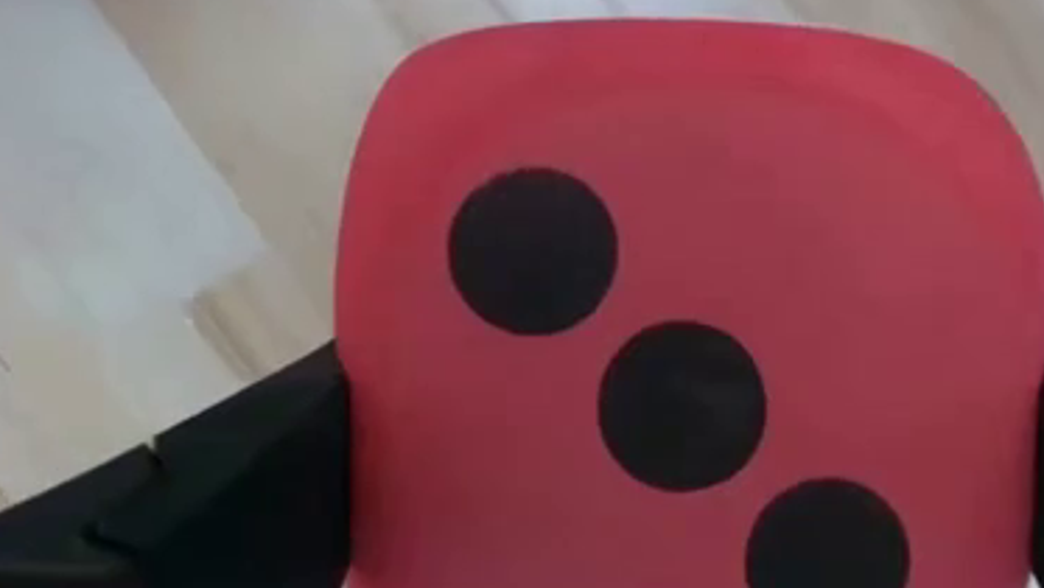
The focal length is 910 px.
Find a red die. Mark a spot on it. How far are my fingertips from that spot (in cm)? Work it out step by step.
Where the fingertips would meet: at (686, 373), depth ≈ 10.9 cm
Red die: at (687, 399), depth ≈ 9.1 cm
Forward = object depth - fingertip depth = 9.1 - 10.9 = -1.8 cm
Right of the fingertips ≈ -0.2 cm
Down from the fingertips ≈ -0.1 cm
Total distance = √(forward² + right² + down²) = √((-1.8)² + (-0.2)² + (-0.1)²) = 1.8 cm
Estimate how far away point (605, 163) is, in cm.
9.1
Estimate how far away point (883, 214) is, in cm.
9.1
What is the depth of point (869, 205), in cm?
9.1
